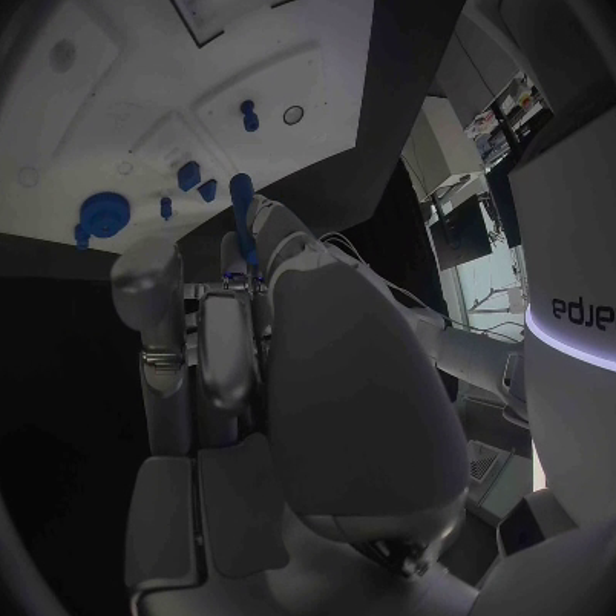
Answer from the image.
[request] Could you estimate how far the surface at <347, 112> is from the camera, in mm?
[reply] 200 millimetres
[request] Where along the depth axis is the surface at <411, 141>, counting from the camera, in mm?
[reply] 1177 millimetres
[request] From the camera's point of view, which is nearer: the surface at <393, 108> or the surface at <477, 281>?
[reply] the surface at <393, 108>
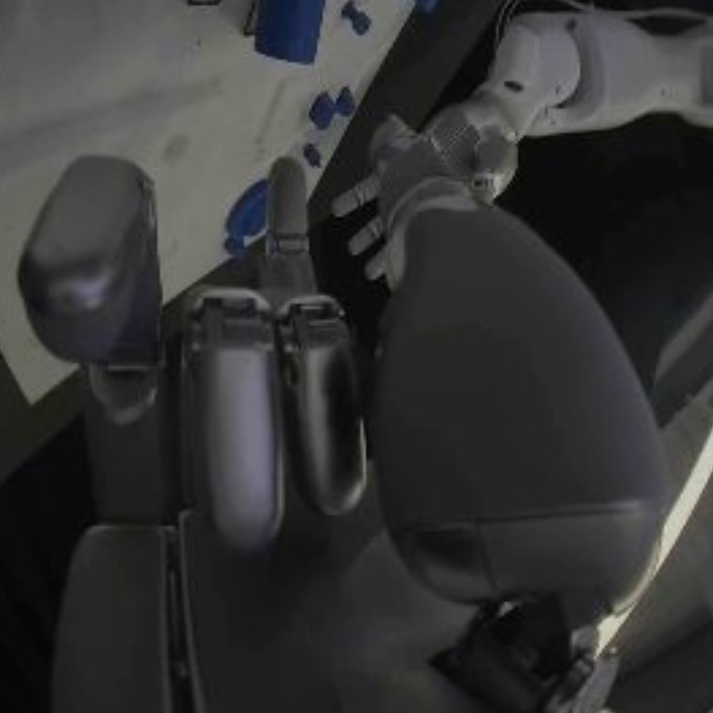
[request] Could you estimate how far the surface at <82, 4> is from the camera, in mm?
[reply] 87 millimetres
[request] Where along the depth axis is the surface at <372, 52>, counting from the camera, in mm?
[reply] 296 millimetres
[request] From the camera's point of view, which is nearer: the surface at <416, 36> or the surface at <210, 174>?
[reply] the surface at <210, 174>
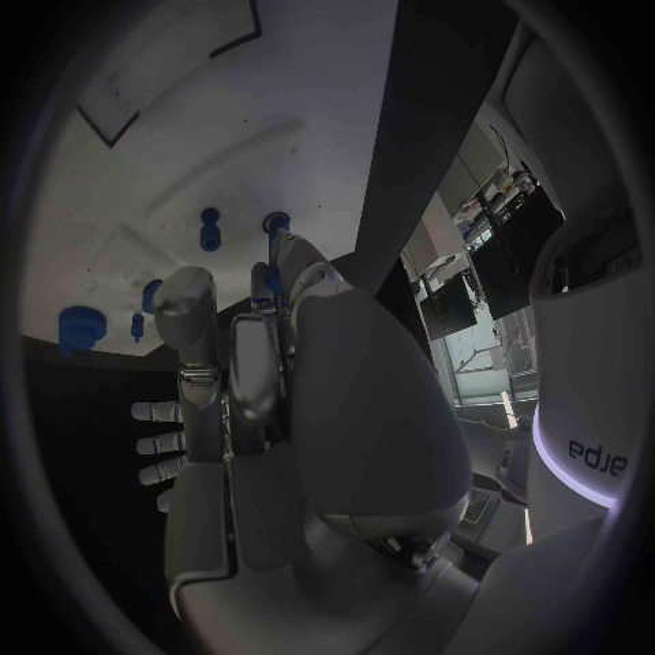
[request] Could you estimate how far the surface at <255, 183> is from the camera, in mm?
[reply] 96 millimetres
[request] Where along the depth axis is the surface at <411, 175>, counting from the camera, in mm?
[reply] 143 millimetres
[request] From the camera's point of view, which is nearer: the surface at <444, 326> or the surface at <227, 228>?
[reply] the surface at <227, 228>
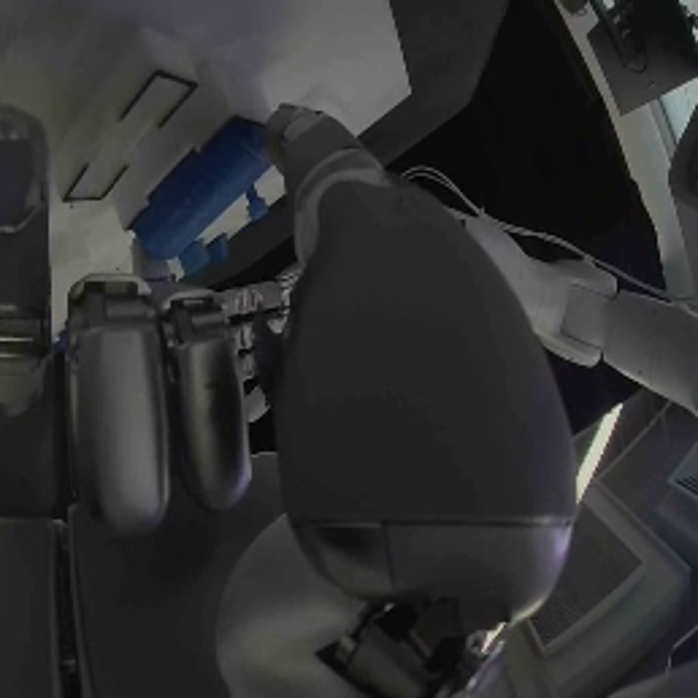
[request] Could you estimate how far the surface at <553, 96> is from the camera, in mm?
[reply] 1060 millimetres
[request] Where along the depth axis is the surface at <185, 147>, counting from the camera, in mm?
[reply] 113 millimetres
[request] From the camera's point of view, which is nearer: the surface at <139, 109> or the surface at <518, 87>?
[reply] the surface at <139, 109>
